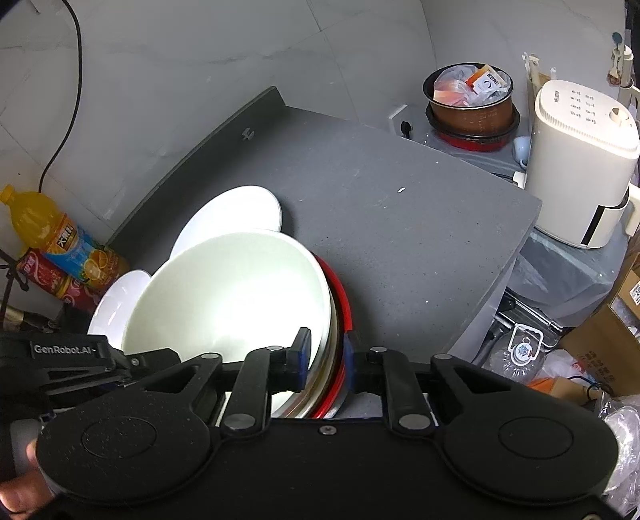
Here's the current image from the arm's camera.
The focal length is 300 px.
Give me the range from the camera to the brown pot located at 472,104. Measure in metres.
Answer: 0.515
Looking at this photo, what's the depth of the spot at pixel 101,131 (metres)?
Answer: 0.342
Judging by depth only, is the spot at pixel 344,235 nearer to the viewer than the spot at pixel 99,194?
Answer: Yep
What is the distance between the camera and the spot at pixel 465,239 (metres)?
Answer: 0.258
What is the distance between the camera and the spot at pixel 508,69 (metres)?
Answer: 0.557
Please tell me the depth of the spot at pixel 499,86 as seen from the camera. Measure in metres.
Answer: 0.503
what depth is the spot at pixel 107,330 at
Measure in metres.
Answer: 0.365
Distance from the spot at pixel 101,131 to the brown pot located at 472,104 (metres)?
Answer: 0.711
